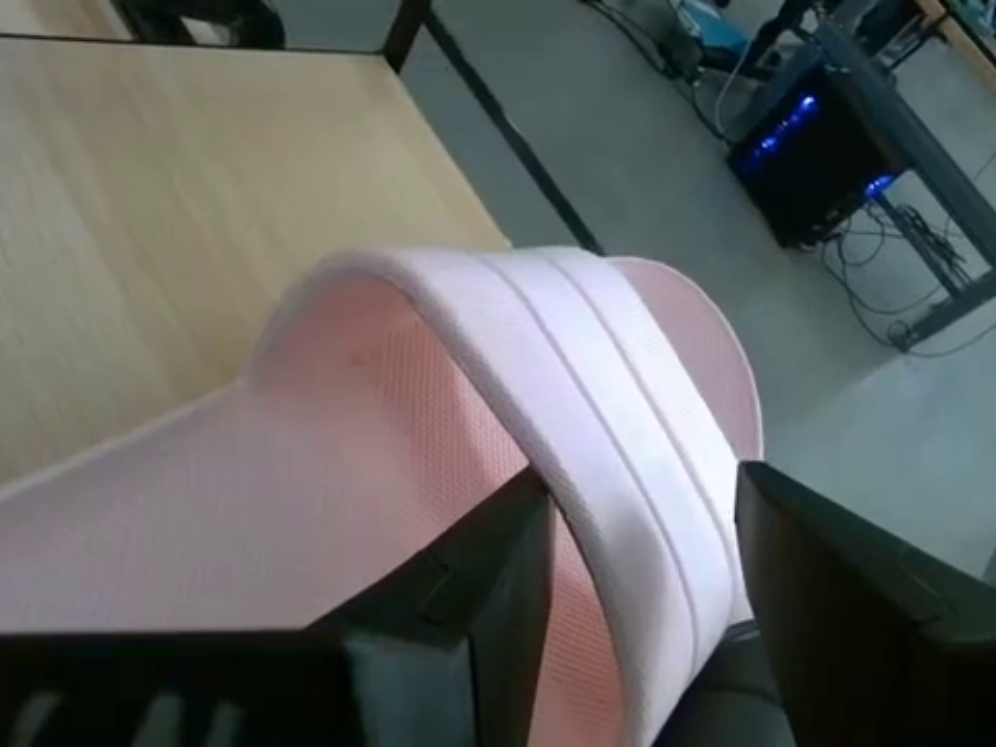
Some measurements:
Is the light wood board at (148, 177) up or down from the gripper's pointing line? up
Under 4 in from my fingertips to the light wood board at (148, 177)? no
